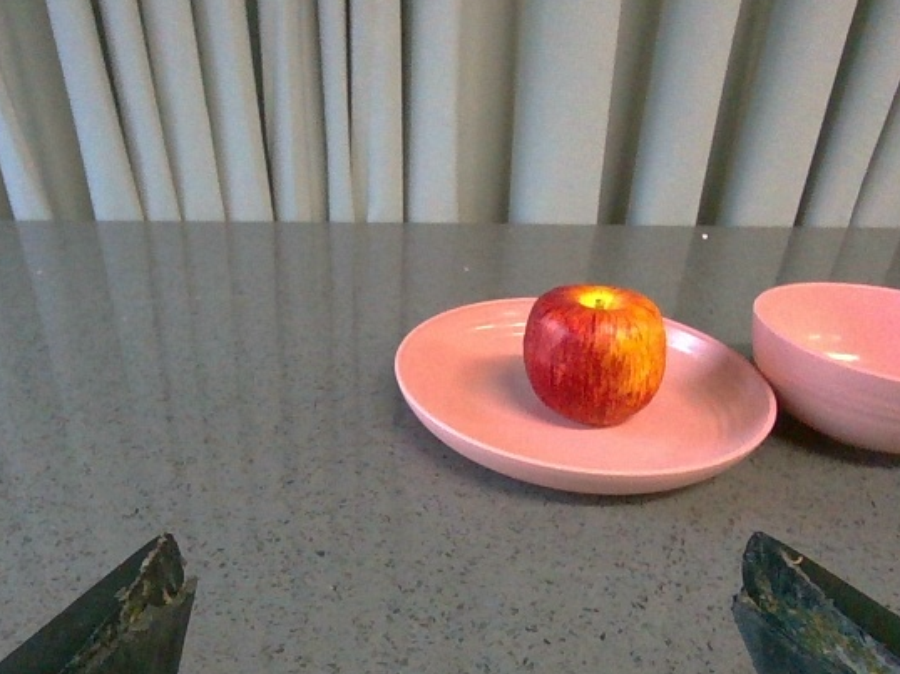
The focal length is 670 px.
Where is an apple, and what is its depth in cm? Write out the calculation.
Pixel: (593, 353)
Opposite edges: (595, 285), (595, 427)
Size in pixels = 427 - 285 = 142 px
Real size ≈ 7.2 cm
Depth = focal length * real size / size in pixels = 670 * 7.2 / 142 = 34.0 cm
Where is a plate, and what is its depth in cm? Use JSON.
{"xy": [475, 385], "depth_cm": 38.2}
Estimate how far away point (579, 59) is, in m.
0.628
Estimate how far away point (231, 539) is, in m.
0.278
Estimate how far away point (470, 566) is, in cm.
26.4
